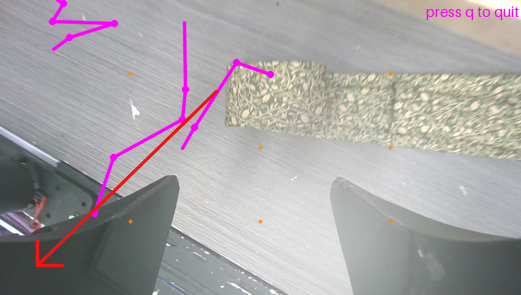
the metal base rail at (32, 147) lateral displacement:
Left by 28.0cm.
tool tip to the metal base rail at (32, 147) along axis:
13.4cm.
